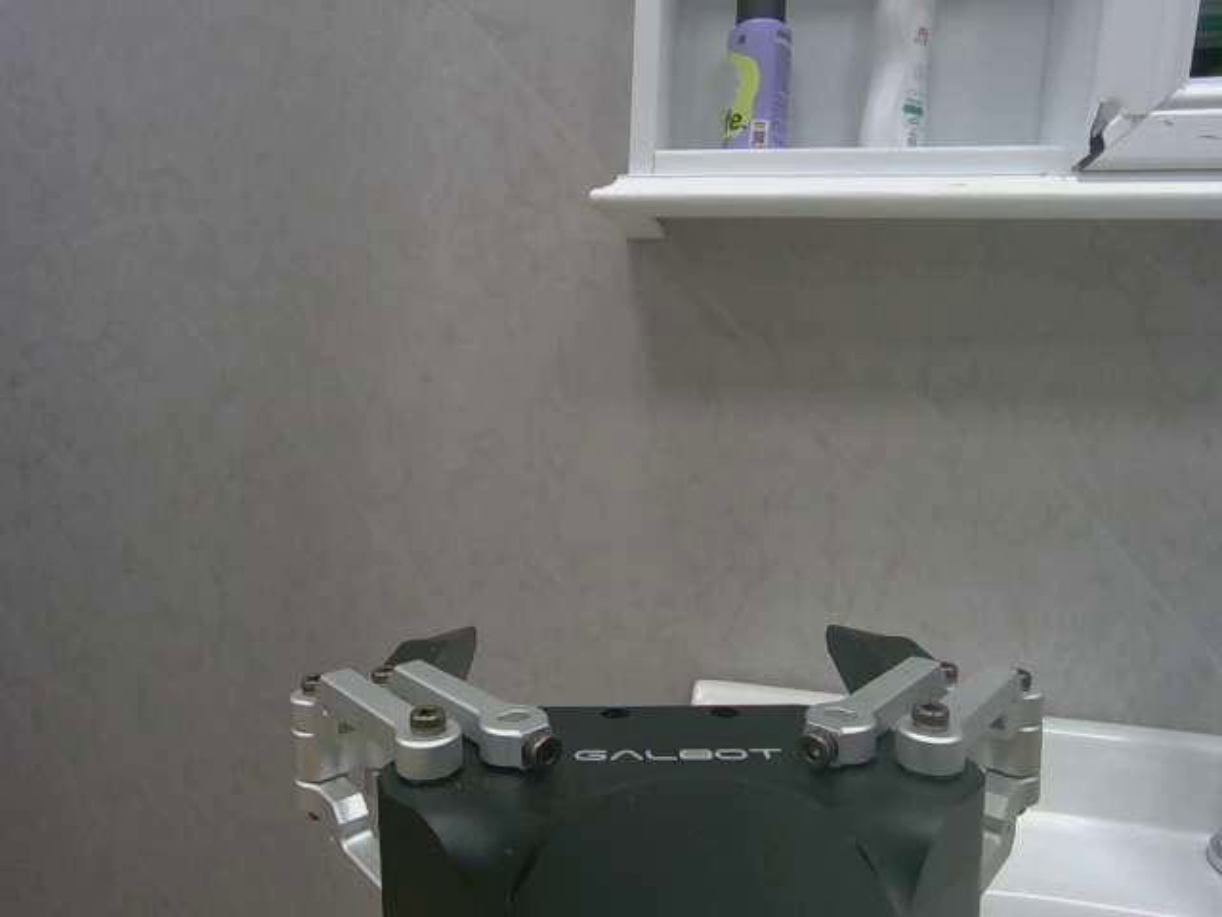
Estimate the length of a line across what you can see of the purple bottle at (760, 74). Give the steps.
True size ~ 3.7 cm
Edges: (736, 73), (789, 76)
Size in pixels = sqrt((789 - 736)**2 + (76 - 73)**2) = 53 px
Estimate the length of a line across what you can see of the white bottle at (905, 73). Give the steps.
True size ~ 3.6 cm
Edges: (872, 71), (927, 75)
Size in pixels = sqrt((927 - 872)**2 + (75 - 71)**2) = 55 px
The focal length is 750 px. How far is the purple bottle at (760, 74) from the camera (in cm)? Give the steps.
Depth = focal length * true size / size in pixels = 750 * 3.7 / 53 = 52.4 cm
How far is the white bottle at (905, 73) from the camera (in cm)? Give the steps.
Depth = focal length * true size / size in pixels = 750 * 3.6 / 55 = 49.1 cm
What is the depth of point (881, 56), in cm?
50.9
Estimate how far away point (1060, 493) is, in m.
0.559
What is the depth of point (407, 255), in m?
0.638
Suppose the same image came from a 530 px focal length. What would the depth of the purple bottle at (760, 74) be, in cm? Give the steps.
Depth = focal length * true size / size in pixels = 530 * 3.7 / 53 = 37.0 cm
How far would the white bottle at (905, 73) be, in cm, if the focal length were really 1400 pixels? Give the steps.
Depth = focal length * true size / size in pixels = 1400 * 3.6 / 55 = 91.6 cm
